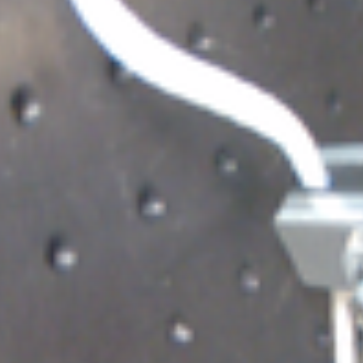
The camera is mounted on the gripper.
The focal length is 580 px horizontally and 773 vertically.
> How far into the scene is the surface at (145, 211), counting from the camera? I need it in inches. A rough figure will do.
About 5 inches
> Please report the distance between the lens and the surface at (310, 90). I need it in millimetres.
About 171 millimetres
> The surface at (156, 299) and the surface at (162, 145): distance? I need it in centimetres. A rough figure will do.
About 3 centimetres
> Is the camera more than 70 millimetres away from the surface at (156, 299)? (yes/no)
Yes
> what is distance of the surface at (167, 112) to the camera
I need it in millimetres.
About 139 millimetres
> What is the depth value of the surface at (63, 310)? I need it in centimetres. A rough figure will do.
About 12 centimetres
